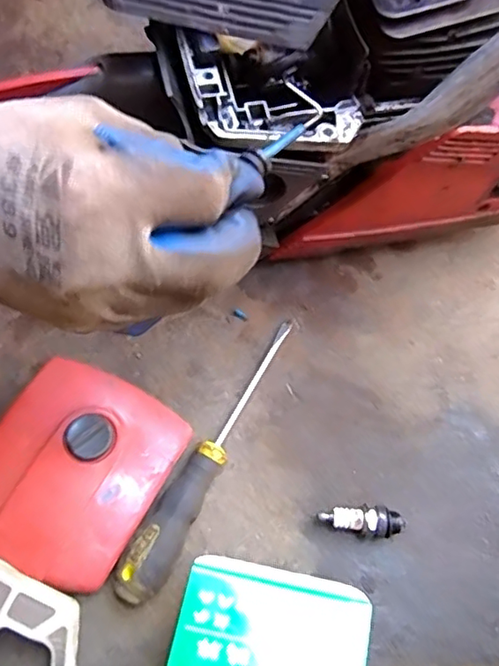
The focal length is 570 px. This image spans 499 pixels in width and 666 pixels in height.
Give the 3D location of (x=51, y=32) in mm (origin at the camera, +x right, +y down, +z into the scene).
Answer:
(-154, -235, 446)

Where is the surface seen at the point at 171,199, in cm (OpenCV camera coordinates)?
(-2.5, -4.3, 18.2)

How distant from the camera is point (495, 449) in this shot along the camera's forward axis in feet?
1.146

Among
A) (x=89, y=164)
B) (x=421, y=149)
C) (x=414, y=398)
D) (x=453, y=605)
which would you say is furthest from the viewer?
(x=414, y=398)

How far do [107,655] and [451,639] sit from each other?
0.628ft

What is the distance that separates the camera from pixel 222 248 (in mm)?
200

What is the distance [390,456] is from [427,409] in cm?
3.9

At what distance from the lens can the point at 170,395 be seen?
0.361 m

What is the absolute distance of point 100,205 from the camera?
6.93 inches

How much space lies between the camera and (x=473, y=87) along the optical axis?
0.755 feet

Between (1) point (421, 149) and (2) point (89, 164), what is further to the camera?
(1) point (421, 149)

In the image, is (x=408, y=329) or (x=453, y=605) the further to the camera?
(x=408, y=329)

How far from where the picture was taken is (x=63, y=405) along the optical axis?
342mm

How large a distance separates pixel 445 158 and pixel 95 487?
0.261 m

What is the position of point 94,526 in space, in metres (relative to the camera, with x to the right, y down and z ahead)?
(-0.087, 0.108, 0.320)

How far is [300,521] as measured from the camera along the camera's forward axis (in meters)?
0.338

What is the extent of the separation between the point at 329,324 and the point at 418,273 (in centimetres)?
7.4

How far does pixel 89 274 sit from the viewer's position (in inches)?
7.39

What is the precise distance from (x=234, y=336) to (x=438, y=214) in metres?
0.150

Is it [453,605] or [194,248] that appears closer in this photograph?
[194,248]

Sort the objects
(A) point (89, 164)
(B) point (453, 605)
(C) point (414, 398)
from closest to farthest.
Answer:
(A) point (89, 164)
(B) point (453, 605)
(C) point (414, 398)

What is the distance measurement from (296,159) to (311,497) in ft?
0.640

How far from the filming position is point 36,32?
44.6 centimetres
